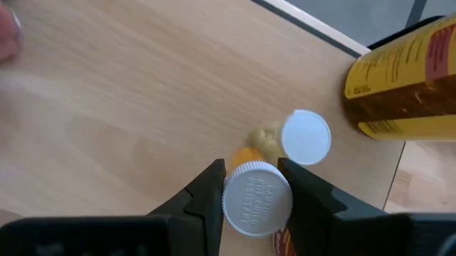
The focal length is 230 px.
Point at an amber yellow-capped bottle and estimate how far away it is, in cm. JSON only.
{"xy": [406, 85], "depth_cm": 12.9}
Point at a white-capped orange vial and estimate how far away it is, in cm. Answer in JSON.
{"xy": [256, 199], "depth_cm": 7.9}
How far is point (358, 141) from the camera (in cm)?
17.5
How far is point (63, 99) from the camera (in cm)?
14.3
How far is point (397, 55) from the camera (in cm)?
13.7
